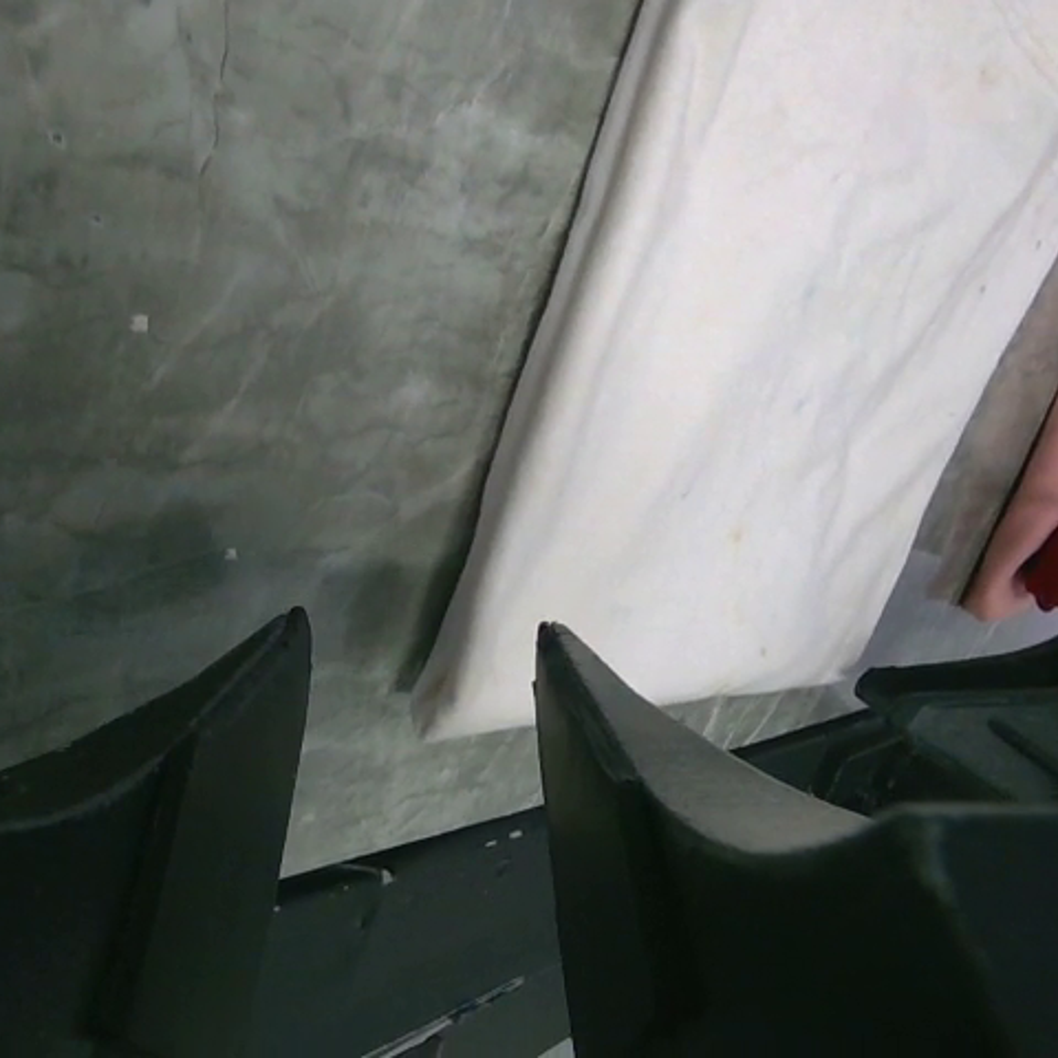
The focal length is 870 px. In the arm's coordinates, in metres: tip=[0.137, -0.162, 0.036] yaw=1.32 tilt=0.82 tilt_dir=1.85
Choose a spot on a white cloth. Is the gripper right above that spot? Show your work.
White cloth: pixel (838, 188)
Going straight down, the gripper lands at: (320, 569)
Gap right in the picture ≈ 0.141 m
Gap up in the picture ≈ 0.062 m
Picture right, in the arm's axes = (cos(yaw), sin(yaw)) = (cos(1.32), sin(1.32)) = (0.248, 0.969)
Picture up, in the arm's axes = (-sin(yaw), cos(yaw)) = (-0.969, 0.248)
Move = gap right × picture right + gap up × picture up = 0.141 × (0.248, 0.969) + 0.062 × (-0.969, 0.248) = (-0.025, 0.152) m
Target = tip + move = (0.137, -0.162) + (-0.025, 0.152) = (0.112, -0.010) m
Length of the move = √((-0.025)² + 0.152²) = 0.154 m
Lined up (within 0.02 m)? 0.154 ≥ 0.02, so no
